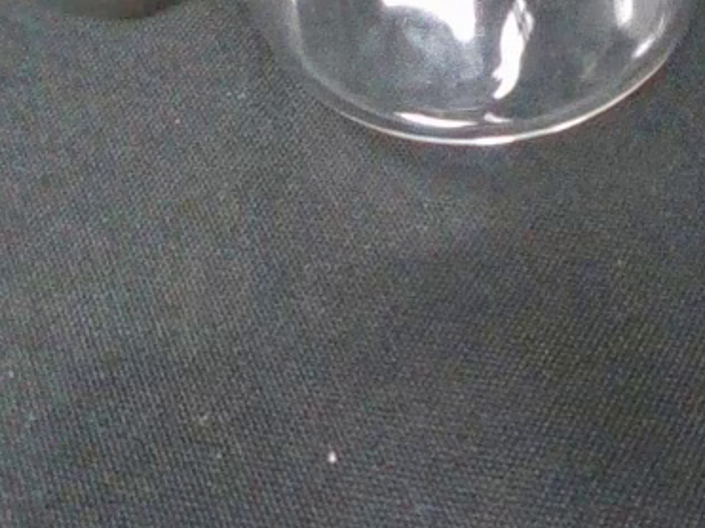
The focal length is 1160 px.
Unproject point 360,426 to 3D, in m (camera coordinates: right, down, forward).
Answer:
(0.001, 0.021, 0.153)

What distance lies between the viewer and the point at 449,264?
6.46 inches

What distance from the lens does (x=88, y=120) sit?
0.185m

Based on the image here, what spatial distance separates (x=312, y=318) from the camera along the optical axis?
0.531ft

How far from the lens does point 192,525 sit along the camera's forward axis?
5.84 inches

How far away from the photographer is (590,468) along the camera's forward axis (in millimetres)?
146

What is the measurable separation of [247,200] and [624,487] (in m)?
0.069

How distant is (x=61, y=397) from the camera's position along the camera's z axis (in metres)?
0.160

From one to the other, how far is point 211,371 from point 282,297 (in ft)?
0.047

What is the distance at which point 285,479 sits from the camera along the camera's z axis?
0.150 m

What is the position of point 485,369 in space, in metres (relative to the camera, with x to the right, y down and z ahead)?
(0.018, 0.014, 0.155)

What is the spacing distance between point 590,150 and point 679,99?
17 mm

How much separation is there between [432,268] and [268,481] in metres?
0.038

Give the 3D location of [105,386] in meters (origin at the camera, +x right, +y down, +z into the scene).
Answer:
(-0.033, 0.017, 0.160)

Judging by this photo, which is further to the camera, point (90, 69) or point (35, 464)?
point (90, 69)

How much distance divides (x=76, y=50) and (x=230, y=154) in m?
0.035

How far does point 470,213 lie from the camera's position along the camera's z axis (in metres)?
0.168

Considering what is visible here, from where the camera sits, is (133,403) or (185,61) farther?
(185,61)

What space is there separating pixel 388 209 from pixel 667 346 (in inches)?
1.76

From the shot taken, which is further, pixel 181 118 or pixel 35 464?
pixel 181 118

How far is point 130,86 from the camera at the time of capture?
0.188 metres
